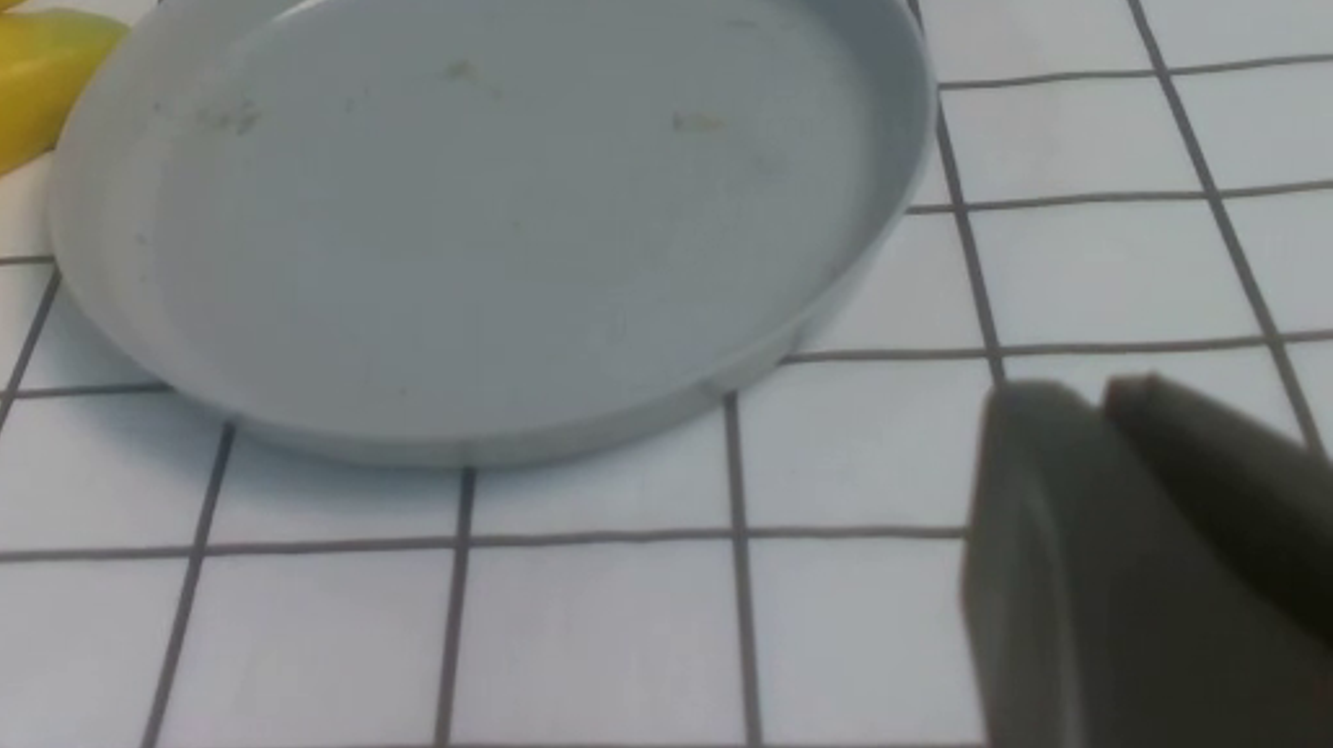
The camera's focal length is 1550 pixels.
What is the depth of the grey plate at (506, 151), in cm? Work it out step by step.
Real span ≈ 18.3 cm
Opposite edges: (49, 214), (933, 126)
Span in the image = √((933 - 49)² + (214 - 126)²) = 888 px
Depth = focal length · real span / span in the image = 1550 · 18.3 / 888 = 31.9 cm
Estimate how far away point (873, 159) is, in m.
0.32
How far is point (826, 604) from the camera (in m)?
0.26
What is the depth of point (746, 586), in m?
0.26
